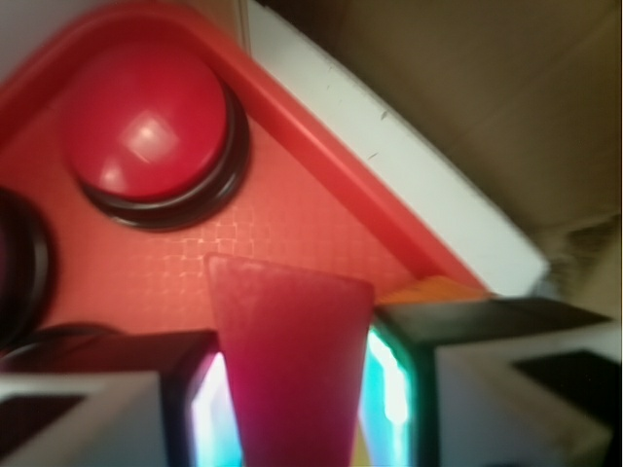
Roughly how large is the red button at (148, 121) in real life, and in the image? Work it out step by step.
Physical size ≈ 7.0 cm
Opposite edges: (63, 121), (226, 121)
Size in pixels = 226 - 63 = 163 px
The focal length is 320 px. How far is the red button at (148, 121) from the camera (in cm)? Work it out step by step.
Depth = focal length × physical size / size in pixels = 320 × 7.0 / 163 = 13.7 cm
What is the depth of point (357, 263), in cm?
15.7
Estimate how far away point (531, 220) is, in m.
0.172
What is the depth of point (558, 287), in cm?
17.1
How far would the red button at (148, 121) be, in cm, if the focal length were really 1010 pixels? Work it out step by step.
Depth = focal length × physical size / size in pixels = 1010 × 7.0 / 163 = 43.4 cm
